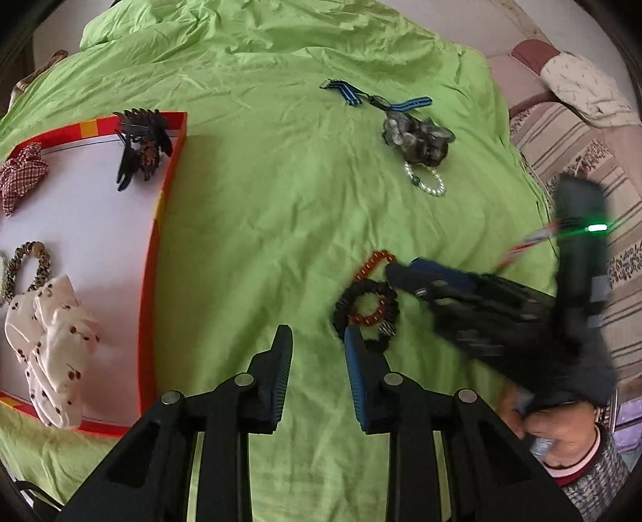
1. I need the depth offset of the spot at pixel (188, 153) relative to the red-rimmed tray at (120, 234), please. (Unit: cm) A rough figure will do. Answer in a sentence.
How much farther the spot at pixel (188, 153) is than the red-rimmed tray at (120, 234) from the camera: 6 cm.
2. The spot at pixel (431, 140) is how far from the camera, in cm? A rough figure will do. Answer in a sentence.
The distance from the camera to the spot at pixel (431, 140) is 27 cm.
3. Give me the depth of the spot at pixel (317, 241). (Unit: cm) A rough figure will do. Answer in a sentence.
The spot at pixel (317, 241) is at a depth of 19 cm.
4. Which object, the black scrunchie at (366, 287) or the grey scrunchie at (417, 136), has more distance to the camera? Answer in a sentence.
Looking at the black scrunchie at (366, 287) and the grey scrunchie at (417, 136), the one further back is the grey scrunchie.
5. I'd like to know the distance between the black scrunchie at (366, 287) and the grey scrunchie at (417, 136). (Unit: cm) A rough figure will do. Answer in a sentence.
Between the black scrunchie at (366, 287) and the grey scrunchie at (417, 136), the distance is 21 cm.
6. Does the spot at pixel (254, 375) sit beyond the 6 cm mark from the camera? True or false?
true
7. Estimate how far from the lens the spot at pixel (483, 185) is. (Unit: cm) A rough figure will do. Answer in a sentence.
The spot at pixel (483, 185) is at a depth of 35 cm.
